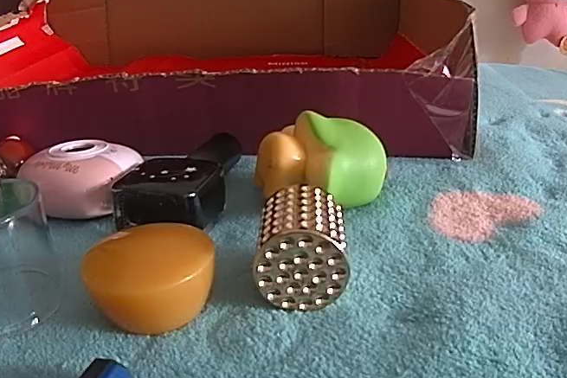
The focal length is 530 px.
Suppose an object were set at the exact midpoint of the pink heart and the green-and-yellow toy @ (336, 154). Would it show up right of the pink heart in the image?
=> no
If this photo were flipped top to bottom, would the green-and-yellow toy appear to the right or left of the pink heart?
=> left
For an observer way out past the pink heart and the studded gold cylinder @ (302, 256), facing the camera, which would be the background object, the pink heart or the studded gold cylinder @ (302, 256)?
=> the studded gold cylinder
